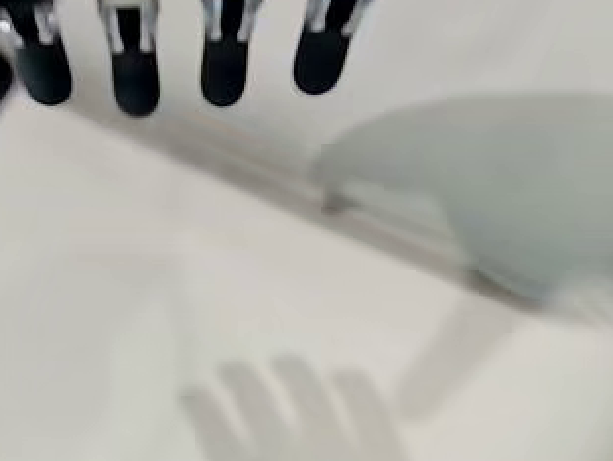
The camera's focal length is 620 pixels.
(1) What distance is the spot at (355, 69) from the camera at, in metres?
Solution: 0.393 m
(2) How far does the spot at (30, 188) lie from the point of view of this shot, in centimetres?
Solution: 43.4 cm
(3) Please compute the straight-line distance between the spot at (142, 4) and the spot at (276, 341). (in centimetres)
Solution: 23.6 cm
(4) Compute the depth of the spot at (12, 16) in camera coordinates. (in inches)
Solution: 5.8 in
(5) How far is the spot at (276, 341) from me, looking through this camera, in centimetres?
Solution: 37.0 cm
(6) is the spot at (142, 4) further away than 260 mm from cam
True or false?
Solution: false
